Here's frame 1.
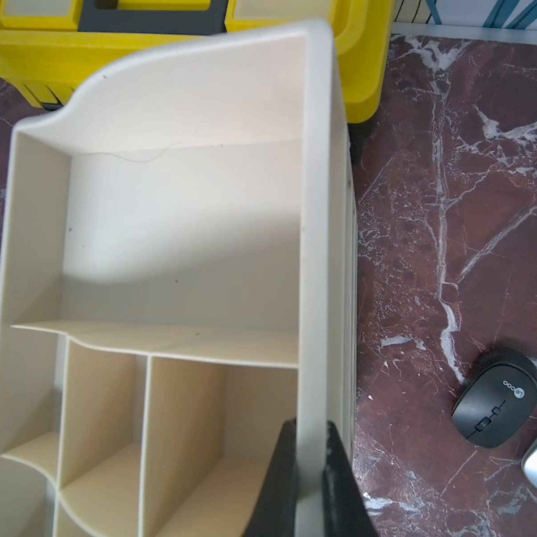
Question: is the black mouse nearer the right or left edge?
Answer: Right

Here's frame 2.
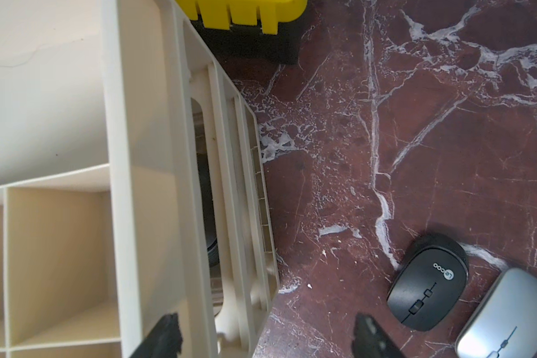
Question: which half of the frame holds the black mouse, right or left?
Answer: Right

